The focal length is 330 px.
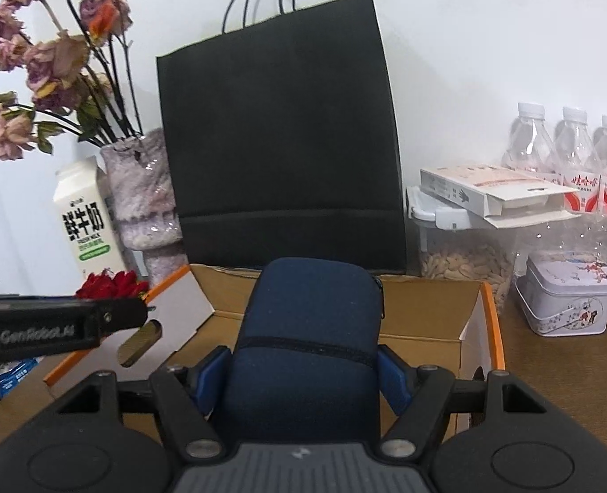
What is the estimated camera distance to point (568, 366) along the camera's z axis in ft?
0.704

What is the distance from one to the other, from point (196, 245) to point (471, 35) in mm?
410

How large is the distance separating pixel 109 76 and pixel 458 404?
402 mm

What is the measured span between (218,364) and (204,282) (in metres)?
0.278

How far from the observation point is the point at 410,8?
11.60 inches

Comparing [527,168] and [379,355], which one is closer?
[379,355]

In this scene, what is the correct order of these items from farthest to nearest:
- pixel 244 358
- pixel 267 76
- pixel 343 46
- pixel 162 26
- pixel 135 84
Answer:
pixel 135 84 > pixel 162 26 > pixel 267 76 > pixel 343 46 > pixel 244 358

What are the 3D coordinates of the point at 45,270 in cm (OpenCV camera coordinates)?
(-75.2, 5.1, 74.5)

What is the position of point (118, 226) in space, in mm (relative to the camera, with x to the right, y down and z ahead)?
(-244, -30, 388)

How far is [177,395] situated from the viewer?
0.074 meters

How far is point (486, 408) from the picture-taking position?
64mm

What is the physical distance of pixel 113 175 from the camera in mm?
354

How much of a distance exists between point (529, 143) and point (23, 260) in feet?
4.177

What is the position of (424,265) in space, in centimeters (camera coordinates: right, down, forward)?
(11.8, 1.7, 30.7)

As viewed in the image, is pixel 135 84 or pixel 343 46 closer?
pixel 343 46

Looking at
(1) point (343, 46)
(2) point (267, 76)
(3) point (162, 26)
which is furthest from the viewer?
(3) point (162, 26)

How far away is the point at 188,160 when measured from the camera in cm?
33.9

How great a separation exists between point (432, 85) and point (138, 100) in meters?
0.429

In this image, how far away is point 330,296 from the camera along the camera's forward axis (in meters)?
0.145

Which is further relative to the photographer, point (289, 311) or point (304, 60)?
point (304, 60)

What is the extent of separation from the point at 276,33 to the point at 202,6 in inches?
8.21

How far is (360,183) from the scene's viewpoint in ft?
0.935

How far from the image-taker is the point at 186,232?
14.69 inches
